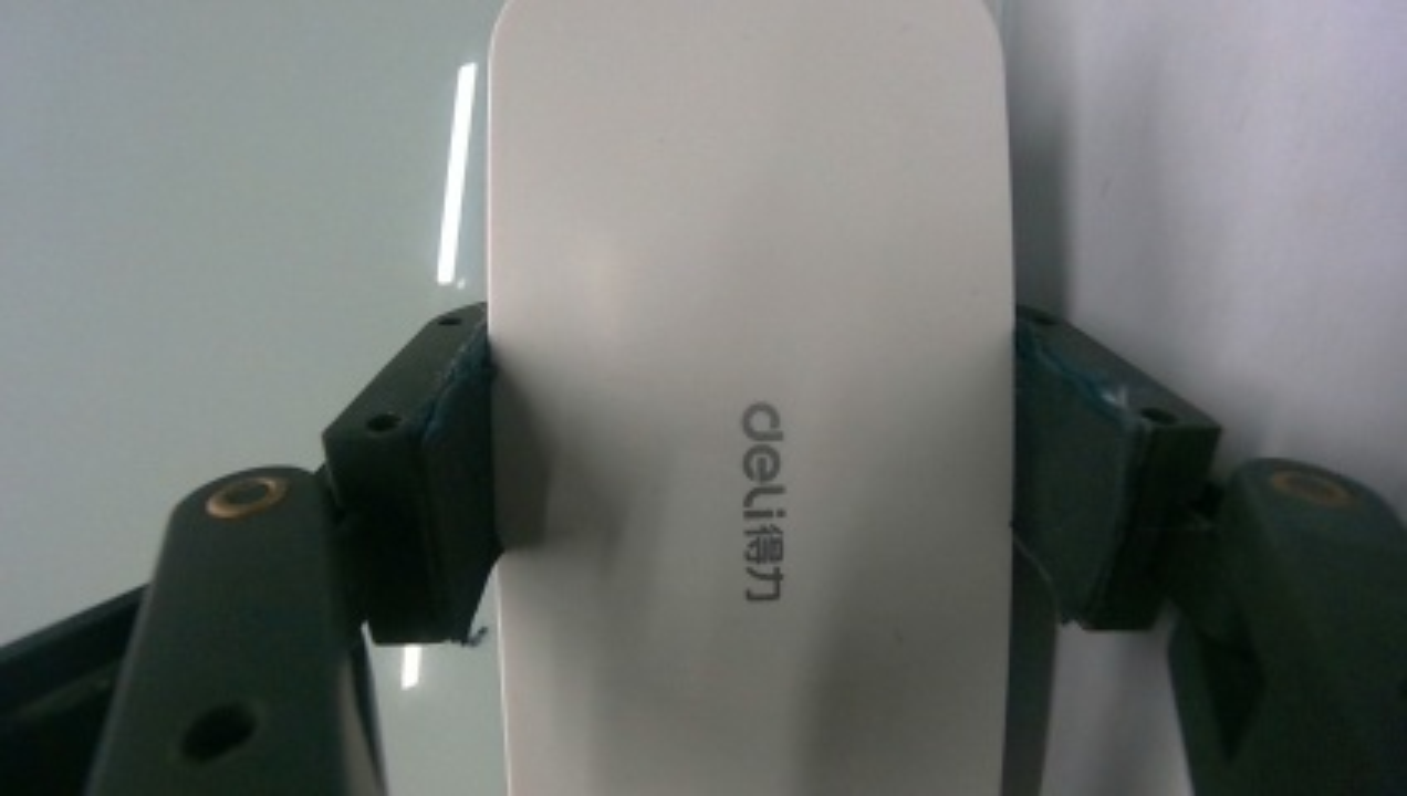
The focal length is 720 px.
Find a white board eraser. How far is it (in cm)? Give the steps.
Location: (748, 203)
Edges: (496, 398), (1010, 398)
Size in pixels = 1010 - 496 = 514 px
Actual size ≈ 6.4 cm
Distance from the camera = focal length × actual size / size in pixels = 720 × 6.4 / 514 = 9.0 cm
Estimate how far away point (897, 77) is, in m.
0.09
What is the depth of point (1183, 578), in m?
0.07
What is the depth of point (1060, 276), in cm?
10.6
